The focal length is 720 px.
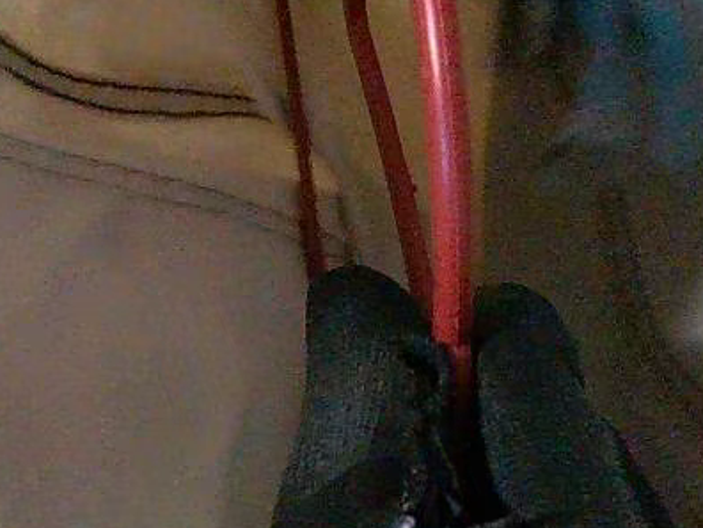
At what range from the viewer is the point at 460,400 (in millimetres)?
70

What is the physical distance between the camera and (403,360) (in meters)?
0.070

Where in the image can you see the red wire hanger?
(432, 107)

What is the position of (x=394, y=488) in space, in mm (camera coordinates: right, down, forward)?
(4, 18, 59)

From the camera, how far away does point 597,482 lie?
61 millimetres

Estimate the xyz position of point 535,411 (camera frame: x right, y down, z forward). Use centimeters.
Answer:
(1.7, 1.4, 6.6)

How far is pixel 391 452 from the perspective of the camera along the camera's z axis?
6.2 cm

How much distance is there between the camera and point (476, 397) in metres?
0.070

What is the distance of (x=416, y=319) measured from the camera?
77mm

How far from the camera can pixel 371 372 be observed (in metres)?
0.069

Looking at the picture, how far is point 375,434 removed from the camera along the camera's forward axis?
0.210ft
